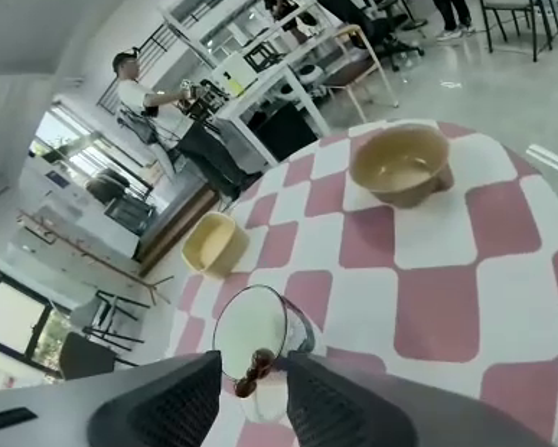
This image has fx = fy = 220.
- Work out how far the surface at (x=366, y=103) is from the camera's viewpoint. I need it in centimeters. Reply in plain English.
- Measured from the camera, the surface at (x=366, y=103) is 172.1 cm away.
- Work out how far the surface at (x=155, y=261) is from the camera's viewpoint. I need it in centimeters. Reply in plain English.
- Measured from the camera, the surface at (x=155, y=261) is 257.2 cm away.
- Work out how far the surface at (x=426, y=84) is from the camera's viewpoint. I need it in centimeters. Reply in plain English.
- Measured from the camera, the surface at (x=426, y=84) is 140.3 cm away.
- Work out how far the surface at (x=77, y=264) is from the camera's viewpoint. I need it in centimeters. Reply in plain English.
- Measured from the camera, the surface at (x=77, y=264) is 189.5 cm away.
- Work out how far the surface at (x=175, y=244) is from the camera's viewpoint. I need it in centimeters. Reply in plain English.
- Measured from the camera, the surface at (x=175, y=244) is 252.6 cm away.
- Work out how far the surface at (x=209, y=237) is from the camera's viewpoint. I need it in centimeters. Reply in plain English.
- Measured from the camera, the surface at (x=209, y=237) is 46.0 cm away.
